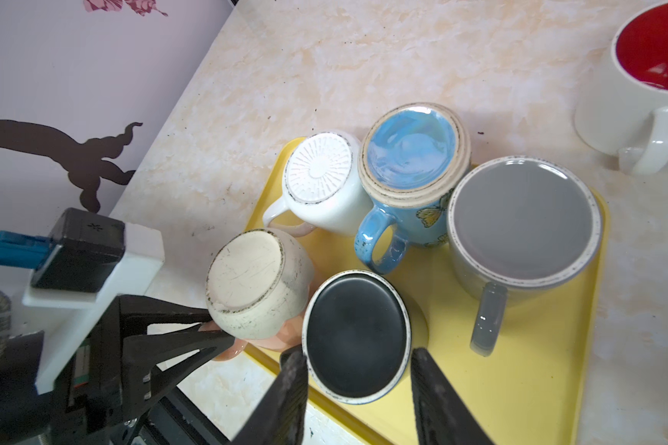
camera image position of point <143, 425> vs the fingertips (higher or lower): Lower
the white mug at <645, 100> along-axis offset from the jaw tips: 136mm
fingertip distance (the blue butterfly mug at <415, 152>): 139mm
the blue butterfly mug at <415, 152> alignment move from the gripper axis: Right: 44mm / up: 42mm
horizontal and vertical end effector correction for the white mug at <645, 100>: Right: 210mm / up: 73mm
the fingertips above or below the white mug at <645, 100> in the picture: Below
